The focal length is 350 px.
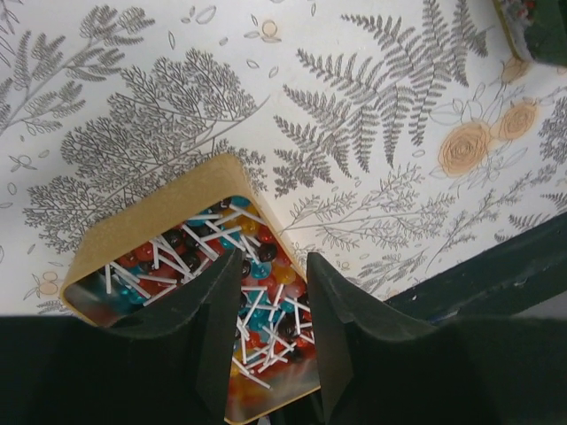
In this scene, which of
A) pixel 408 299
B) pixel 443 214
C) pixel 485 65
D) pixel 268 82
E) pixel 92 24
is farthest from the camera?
pixel 408 299

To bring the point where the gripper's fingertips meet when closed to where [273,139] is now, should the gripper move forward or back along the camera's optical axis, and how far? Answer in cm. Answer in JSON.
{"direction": "forward", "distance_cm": 6.0}

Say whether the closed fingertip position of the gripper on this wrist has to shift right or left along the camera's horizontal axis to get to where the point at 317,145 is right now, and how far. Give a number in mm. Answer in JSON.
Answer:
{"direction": "right", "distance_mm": 27}

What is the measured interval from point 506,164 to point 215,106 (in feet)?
0.719

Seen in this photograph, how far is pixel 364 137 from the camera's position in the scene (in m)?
0.222

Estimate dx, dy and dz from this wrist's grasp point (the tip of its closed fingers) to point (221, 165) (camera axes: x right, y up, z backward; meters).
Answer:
(-0.029, 0.046, -0.045)

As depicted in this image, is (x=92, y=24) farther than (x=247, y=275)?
No

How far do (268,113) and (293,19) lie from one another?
5.0 cm

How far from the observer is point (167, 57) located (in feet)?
0.572

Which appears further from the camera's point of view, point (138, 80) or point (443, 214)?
point (443, 214)

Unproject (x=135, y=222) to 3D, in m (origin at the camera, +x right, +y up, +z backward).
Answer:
(-0.078, -0.004, -0.190)

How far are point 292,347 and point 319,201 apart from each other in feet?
0.445

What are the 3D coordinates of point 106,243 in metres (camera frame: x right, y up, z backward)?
(-0.091, -0.015, -0.185)

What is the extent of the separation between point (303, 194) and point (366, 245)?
75 millimetres

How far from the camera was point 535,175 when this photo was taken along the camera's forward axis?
0.272 meters

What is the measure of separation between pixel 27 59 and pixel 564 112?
0.335 m

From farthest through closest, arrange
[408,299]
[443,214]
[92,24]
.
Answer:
[408,299] > [443,214] > [92,24]

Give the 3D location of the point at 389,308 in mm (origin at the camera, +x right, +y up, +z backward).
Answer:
(28, -23, -87)

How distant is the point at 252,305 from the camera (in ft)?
0.833

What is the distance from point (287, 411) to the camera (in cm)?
29.6

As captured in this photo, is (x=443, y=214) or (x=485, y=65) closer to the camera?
(x=485, y=65)

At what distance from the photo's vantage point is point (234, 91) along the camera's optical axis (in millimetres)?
190

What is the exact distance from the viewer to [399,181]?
0.247 meters

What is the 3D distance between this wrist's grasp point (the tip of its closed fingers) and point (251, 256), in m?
0.089

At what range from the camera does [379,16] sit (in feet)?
0.609

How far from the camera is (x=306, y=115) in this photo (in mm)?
206

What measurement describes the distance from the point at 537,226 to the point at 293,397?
264mm
